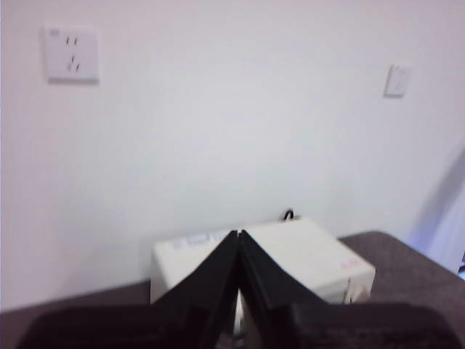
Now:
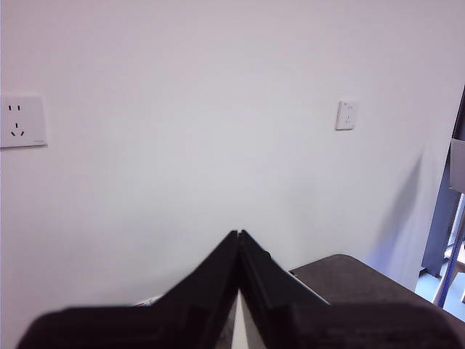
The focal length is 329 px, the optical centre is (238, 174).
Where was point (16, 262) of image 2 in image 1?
[64, 193]
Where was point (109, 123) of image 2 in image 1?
[157, 65]
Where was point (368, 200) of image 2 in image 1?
[412, 178]
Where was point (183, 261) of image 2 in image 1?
[218, 215]
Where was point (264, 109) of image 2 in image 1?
[310, 67]
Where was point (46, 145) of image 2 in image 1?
[97, 81]
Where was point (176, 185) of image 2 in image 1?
[216, 136]
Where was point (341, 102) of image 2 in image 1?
[392, 66]
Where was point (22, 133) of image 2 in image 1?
[77, 66]
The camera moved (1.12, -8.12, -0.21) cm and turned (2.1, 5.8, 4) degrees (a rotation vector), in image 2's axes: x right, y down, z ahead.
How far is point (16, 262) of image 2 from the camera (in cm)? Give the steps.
Same point in image 1: (64, 193)
Lens distortion: small
Without the rotation = (64, 193) rotated by (-2.1, -5.8, -4) degrees = (20, 221)
Shift in y = 221 - 262 = -41 px
Pixels from centre = 221 - 174 = 47 px
Depth = (focal length * move down - pixels from centre * move ahead) / shift = (329 * (-8.12) - 47 * (-0.21)) / (-41) = (-2671.48 - (-9.87)) / (-41) = -2661.61 / (-41) = 64.9 cm
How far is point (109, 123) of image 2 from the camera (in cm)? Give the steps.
Same point in image 1: (157, 65)
Lens distortion: small
Without the rotation = (157, 65) rotated by (-2.1, -5.8, -4) degrees = (115, 82)
Shift in y = 82 - 123 = -41 px
Pixels from centre = 82 - 174 = -92 px
Depth = (focal length * move down - pixels from centre * move ahead) / shift = (329 * (-8.12) - (-92) * (-0.21)) / (-41) = (-2671.48 - 19.32) / (-41) = -2690.8 / (-41) = 65.6 cm
